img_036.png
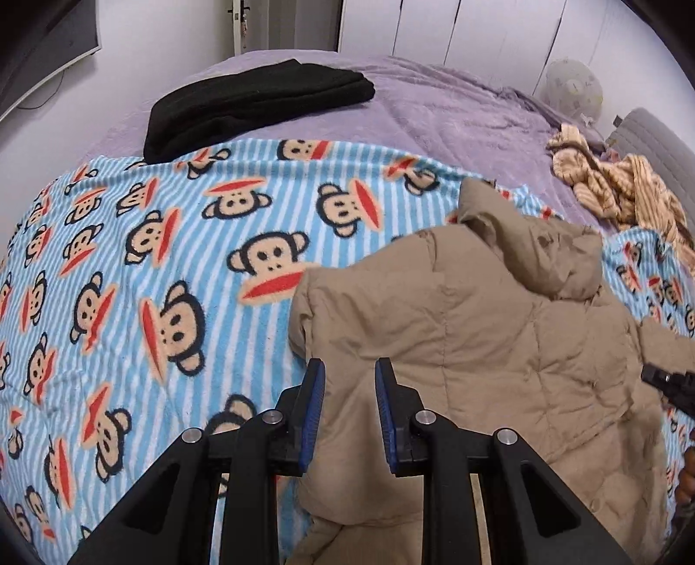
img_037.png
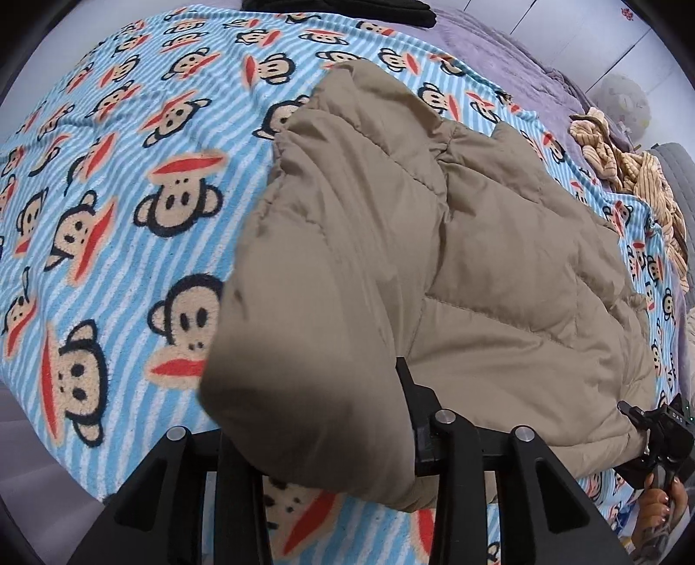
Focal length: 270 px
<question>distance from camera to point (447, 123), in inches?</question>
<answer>6.8 in.</answer>
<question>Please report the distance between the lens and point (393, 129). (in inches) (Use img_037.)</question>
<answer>5.7 in.</answer>
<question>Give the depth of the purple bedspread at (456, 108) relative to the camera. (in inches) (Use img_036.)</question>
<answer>21.3 in.</answer>
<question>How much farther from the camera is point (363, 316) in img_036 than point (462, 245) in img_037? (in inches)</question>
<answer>1.2 in.</answer>
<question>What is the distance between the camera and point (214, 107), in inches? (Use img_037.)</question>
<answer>7.4 in.</answer>
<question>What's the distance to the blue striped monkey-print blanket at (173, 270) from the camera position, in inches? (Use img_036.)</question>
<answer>8.1 in.</answer>
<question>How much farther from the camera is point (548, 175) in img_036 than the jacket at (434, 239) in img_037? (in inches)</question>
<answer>13.1 in.</answer>
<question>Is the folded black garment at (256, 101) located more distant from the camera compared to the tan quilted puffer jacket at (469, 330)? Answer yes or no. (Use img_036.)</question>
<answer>Yes.</answer>
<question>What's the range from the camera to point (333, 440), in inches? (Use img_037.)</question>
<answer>2.1 in.</answer>
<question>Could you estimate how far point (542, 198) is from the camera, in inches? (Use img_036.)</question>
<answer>16.0 in.</answer>
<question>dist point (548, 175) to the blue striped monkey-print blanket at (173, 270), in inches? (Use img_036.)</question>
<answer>29.6 in.</answer>
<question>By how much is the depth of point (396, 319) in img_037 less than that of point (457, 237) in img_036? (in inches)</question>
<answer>4.0 in.</answer>
